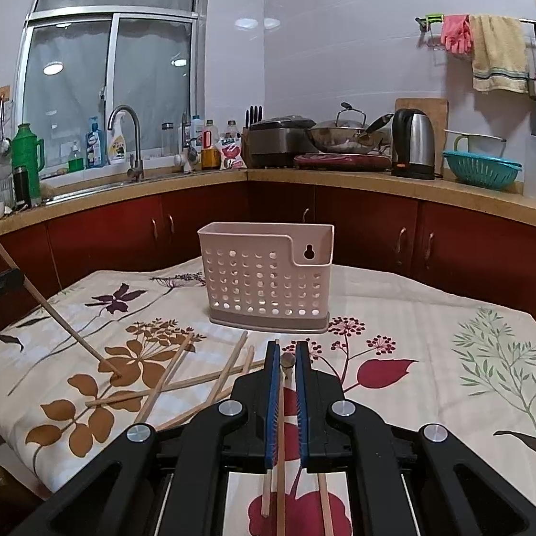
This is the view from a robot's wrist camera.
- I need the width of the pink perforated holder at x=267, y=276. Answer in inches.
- 7.2 in
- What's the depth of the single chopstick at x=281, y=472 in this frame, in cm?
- 22.1 cm
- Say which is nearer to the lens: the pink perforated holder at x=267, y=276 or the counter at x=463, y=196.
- The pink perforated holder
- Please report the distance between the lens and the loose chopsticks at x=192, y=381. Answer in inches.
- 12.8 in
